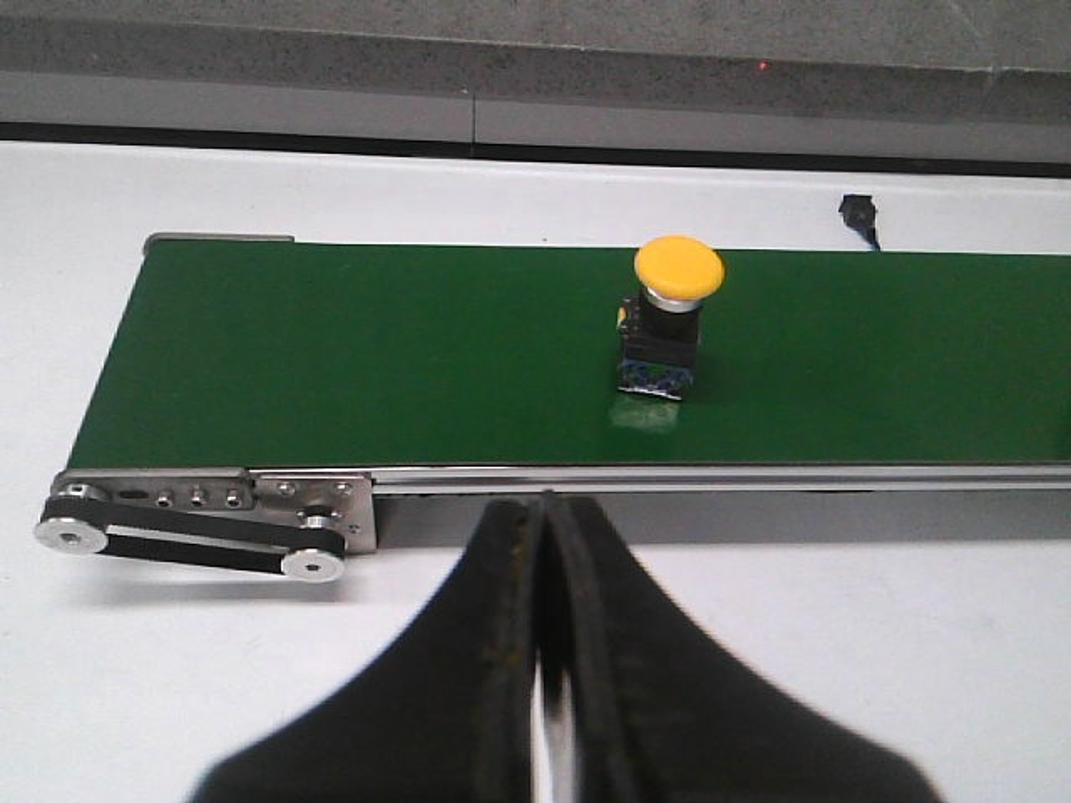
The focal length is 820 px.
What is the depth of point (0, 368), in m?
0.461
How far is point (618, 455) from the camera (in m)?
0.369
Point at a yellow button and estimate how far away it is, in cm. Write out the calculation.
Location: (678, 266)
Edge pixels: (636, 268), (723, 268)
Span in pixels = 723 - 636 = 87 px
Real span ~ 3.7 cm
Depth = focal length * real span / span in pixels = 820 * 3.7 / 87 = 34.9 cm
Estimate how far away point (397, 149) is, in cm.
62.8
